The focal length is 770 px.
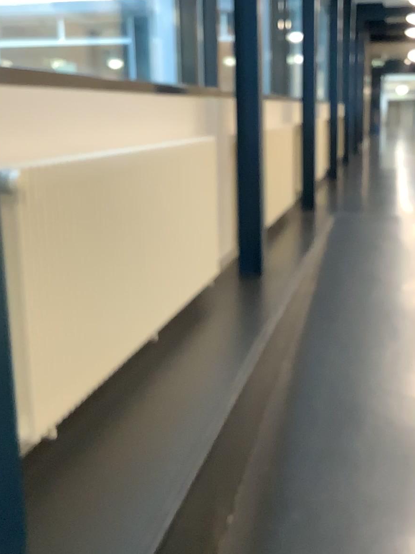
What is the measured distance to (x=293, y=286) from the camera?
4.44 metres

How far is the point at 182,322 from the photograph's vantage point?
362 centimetres

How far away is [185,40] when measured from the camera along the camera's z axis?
14.4 ft

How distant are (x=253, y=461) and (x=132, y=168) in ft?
3.99

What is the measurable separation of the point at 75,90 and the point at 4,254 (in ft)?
3.33

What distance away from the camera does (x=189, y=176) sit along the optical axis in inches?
148

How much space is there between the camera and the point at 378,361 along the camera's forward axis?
3857 millimetres

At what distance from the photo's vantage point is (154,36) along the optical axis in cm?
418

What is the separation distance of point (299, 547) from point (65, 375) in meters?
0.93

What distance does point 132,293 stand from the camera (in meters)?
2.91

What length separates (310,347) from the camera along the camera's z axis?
4101 millimetres

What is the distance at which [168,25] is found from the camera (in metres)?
4.25

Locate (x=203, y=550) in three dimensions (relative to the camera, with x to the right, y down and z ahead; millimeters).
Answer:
(-9, 809, 2309)

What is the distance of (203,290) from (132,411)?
1720 mm

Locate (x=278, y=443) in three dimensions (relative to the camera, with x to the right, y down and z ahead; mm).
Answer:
(290, 674, 3134)

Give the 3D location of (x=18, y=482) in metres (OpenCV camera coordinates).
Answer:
(-0.49, 0.54, 2.08)
